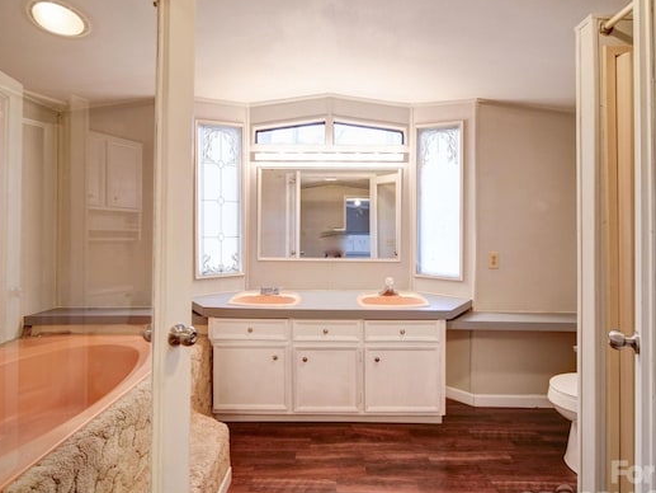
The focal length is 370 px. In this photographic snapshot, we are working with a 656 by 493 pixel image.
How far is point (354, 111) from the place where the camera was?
111 inches

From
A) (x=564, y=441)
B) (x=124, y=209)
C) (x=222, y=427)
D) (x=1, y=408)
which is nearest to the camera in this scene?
(x=1, y=408)

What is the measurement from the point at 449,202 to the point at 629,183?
151 cm

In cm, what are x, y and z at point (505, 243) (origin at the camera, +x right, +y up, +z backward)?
(133, 3, -273)

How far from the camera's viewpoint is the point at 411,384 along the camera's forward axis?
2.38m

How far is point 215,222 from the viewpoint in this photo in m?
2.79

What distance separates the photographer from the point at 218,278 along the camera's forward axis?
2.79 metres

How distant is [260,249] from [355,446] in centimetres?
150

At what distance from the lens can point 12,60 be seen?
2.58ft

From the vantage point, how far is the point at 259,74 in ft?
7.73

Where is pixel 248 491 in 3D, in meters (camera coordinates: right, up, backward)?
(-0.39, -1.18, -1.85)

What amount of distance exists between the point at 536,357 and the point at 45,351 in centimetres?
292

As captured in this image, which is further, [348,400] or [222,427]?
[348,400]

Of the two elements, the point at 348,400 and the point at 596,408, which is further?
the point at 348,400

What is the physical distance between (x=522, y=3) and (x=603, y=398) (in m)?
1.66

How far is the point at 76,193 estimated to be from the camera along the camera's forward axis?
1.24 meters

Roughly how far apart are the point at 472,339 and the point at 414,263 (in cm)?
70

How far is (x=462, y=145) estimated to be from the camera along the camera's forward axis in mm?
2706

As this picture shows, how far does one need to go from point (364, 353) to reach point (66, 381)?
1.56 meters

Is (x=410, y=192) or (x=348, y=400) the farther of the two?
(x=410, y=192)

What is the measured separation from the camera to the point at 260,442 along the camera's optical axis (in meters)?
2.27

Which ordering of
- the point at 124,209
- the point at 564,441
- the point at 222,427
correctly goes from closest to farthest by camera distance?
the point at 124,209, the point at 222,427, the point at 564,441

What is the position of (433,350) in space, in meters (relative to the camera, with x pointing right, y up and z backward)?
(0.67, -0.65, -2.36)
